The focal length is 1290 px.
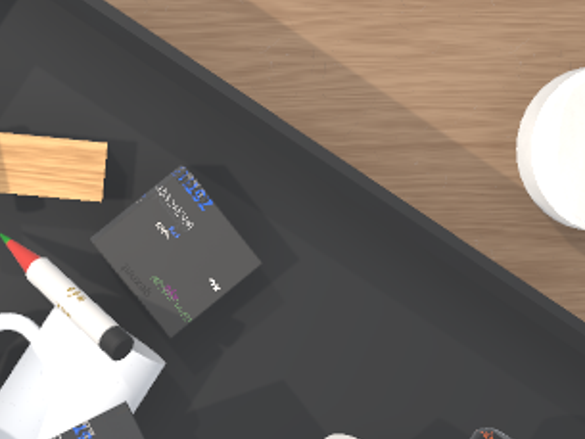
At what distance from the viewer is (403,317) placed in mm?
851

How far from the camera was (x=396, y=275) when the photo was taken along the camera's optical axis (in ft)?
2.781

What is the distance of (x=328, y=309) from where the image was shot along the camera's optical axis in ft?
2.759

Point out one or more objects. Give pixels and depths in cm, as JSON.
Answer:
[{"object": "marker", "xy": [73, 301], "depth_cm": 73.3}]

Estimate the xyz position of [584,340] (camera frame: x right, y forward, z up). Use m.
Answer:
(0.174, 0.780, -0.072)

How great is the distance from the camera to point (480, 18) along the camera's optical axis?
84.9 centimetres

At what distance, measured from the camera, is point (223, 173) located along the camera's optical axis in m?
0.822

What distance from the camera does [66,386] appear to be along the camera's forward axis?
0.740 metres

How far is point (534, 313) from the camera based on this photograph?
81.1 cm

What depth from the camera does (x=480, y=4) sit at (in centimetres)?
84.9
